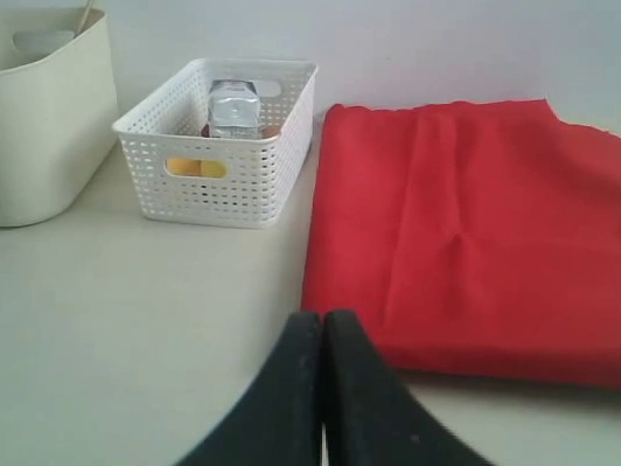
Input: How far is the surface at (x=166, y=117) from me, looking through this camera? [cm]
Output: That's 57.4 cm.
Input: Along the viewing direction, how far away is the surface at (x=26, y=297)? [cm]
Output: Its depth is about 43.6 cm.
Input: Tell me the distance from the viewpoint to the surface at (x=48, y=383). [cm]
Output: 36.6 cm from the camera.
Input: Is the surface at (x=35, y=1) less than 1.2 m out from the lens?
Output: yes
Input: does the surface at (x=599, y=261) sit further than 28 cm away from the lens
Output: yes
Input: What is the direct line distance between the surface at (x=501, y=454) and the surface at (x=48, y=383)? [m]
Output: Somewhere around 0.270 m.
